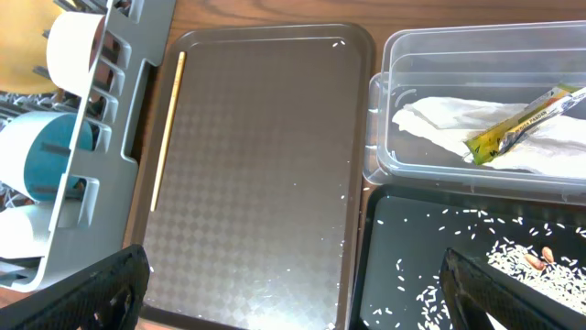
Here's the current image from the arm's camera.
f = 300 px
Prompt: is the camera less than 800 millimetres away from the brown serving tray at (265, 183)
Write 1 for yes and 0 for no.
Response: 1

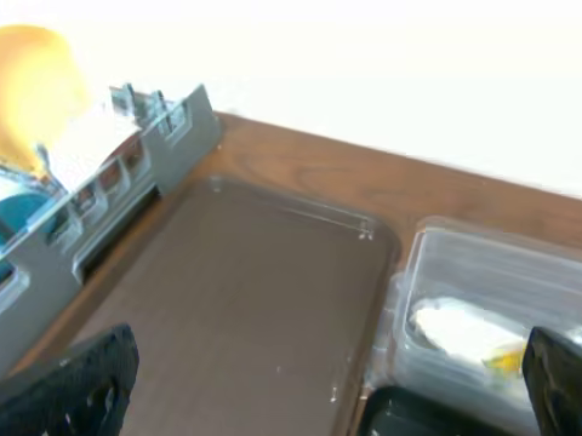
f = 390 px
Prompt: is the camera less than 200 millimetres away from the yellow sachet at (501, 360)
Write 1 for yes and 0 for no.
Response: 0

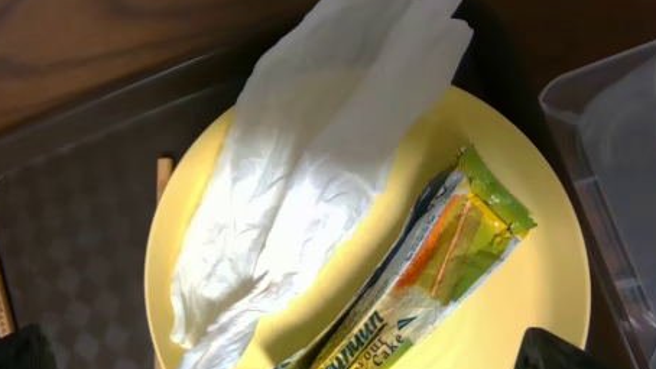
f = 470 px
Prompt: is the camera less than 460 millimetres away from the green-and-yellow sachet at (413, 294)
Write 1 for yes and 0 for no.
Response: 1

